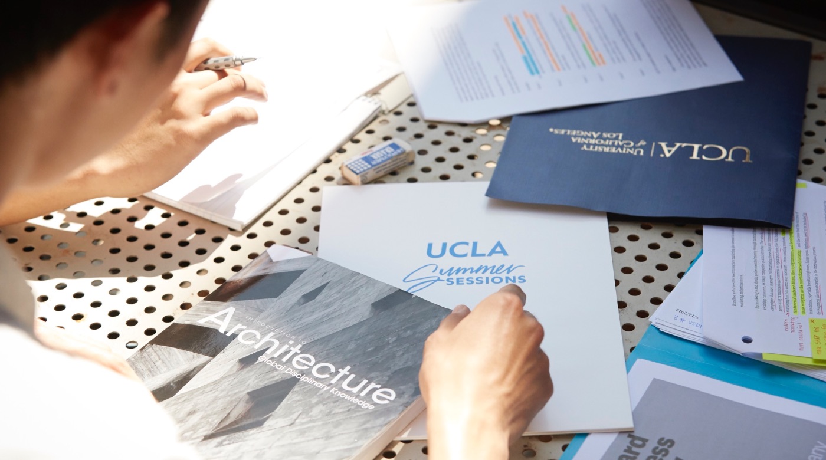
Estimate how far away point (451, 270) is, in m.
1.25
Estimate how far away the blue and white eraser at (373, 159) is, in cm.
132.9
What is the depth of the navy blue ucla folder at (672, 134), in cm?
133.1
